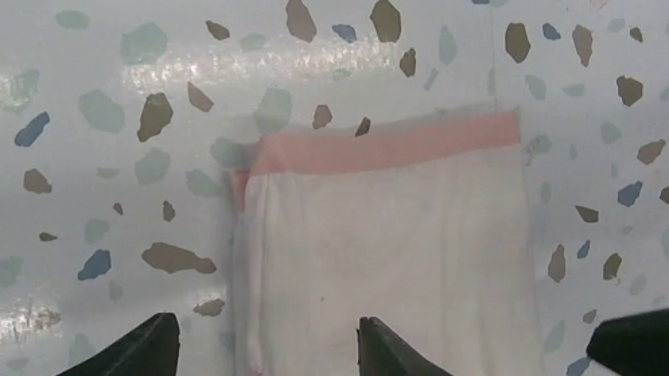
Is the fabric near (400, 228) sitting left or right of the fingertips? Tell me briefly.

From what I can see, right.

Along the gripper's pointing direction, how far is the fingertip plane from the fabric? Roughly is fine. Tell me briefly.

Approximately 92 millimetres.

